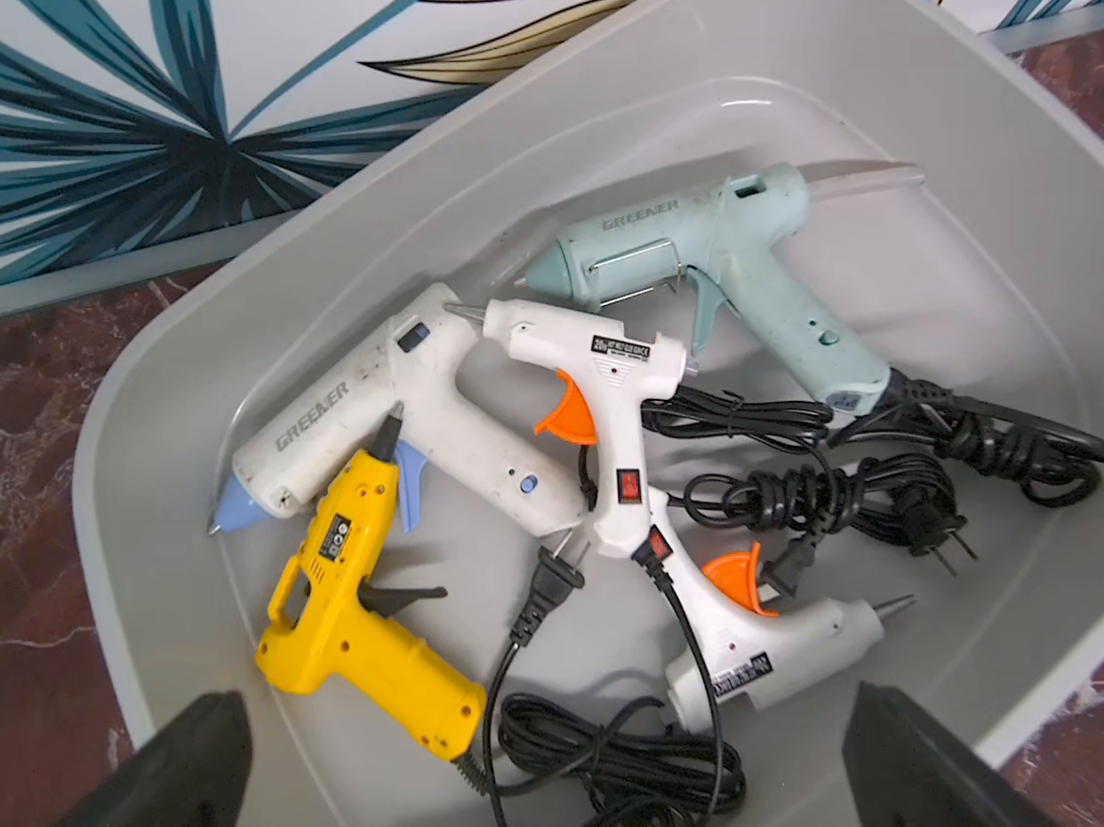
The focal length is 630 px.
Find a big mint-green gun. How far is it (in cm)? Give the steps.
Location: (721, 254)
Edges: (694, 354), (769, 167)
Apparent size = √((769 − 694)² + (354 − 167)²) = 201 px
True size ≈ 11.0 cm
Distance from the camera = focal length × true size / apparent size = 630 × 11.0 / 201 = 34.5 cm
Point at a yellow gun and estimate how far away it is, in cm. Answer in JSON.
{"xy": [349, 609], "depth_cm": 29.8}
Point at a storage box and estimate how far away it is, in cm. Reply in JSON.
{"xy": [1064, 187], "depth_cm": 30.5}
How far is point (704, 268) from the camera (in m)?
0.337
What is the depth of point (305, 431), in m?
0.315
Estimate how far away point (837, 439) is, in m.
0.329
